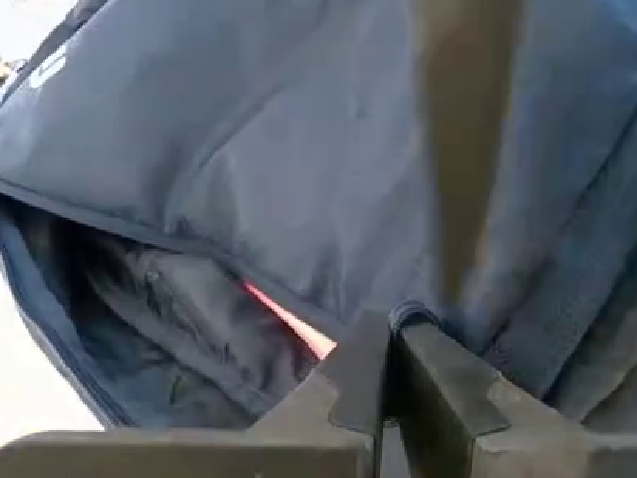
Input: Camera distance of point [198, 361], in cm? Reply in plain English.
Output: The distance from the camera to point [198, 361] is 17.0 centimeters.
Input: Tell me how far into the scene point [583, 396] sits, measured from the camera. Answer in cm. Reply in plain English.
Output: From the lens, point [583, 396] is about 10.0 centimeters away.
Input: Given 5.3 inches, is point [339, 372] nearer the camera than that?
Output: Yes
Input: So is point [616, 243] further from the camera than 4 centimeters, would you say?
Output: Yes
